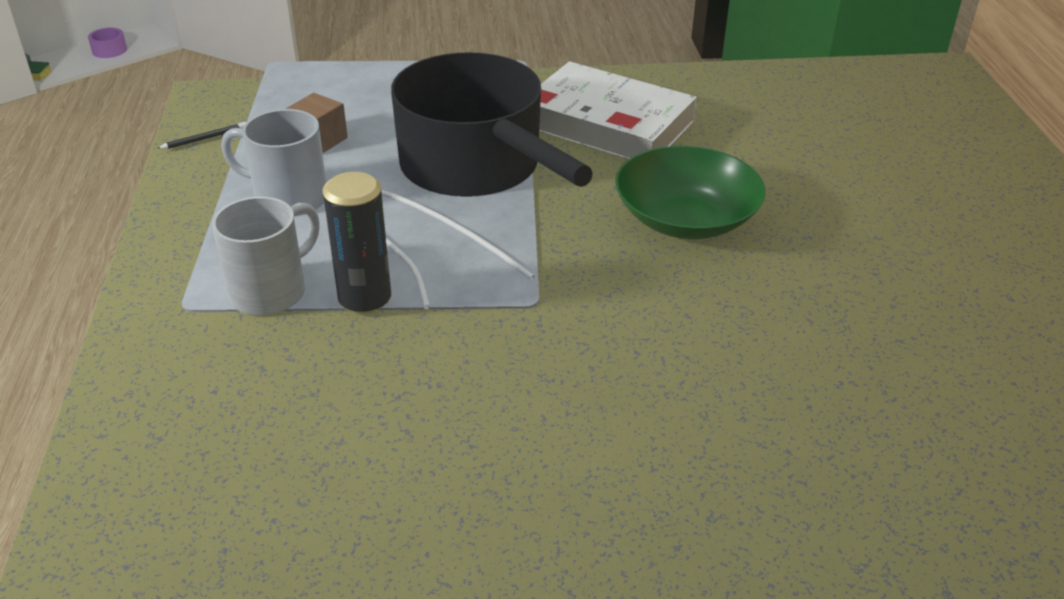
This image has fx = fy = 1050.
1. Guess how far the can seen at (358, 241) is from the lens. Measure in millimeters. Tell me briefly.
The can seen at (358, 241) sits 971 mm from the camera.
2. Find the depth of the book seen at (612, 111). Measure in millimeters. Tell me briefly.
Seen from the camera, the book seen at (612, 111) lies at a depth of 1273 mm.
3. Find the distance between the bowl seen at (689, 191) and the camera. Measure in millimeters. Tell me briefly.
From the lens, the bowl seen at (689, 191) is about 1197 mm away.
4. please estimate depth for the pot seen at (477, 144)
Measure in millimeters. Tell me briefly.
Looking through the camera, the pot seen at (477, 144) is about 1146 mm away.
